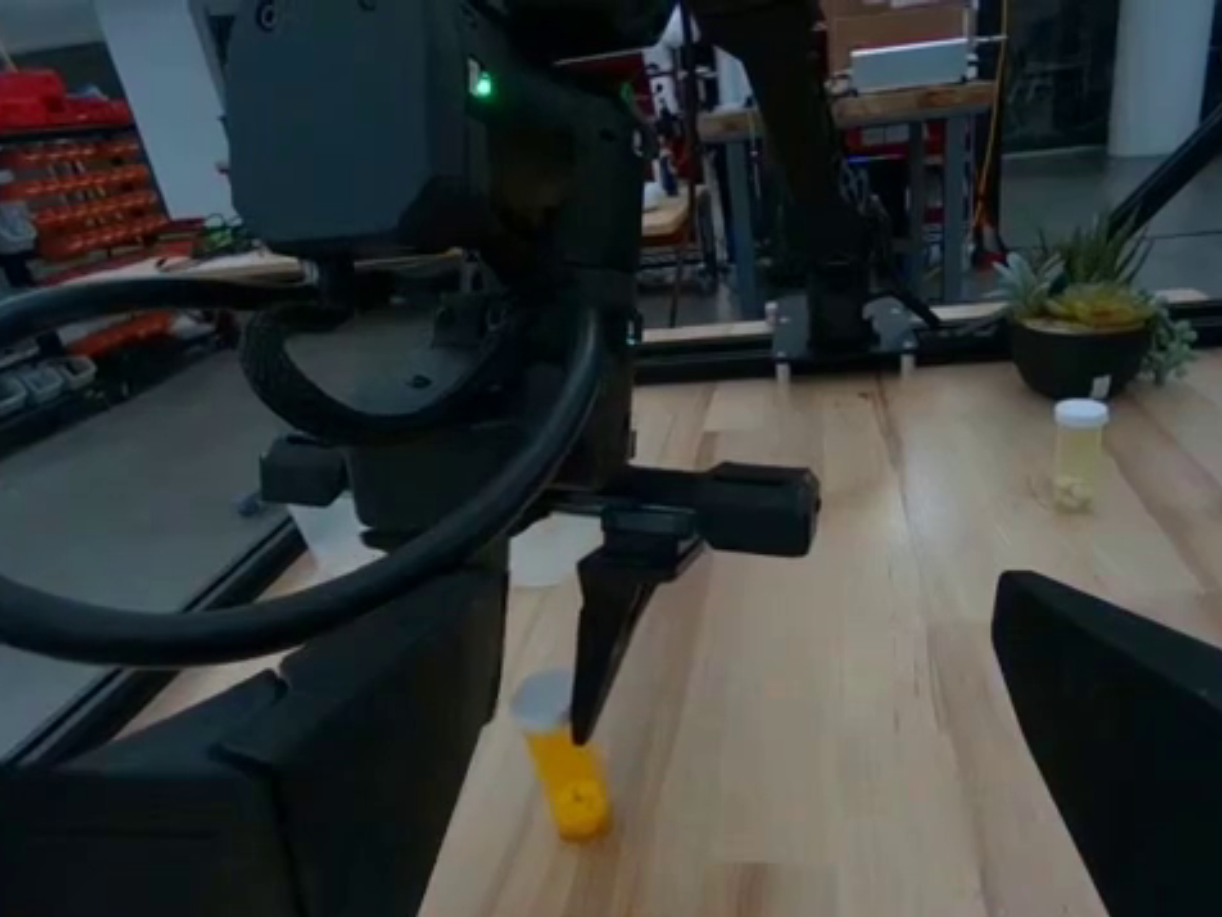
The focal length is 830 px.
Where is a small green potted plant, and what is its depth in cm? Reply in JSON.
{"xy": [1097, 332], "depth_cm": 58.3}
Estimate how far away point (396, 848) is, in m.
0.08
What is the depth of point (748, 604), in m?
0.43
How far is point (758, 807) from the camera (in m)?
0.31
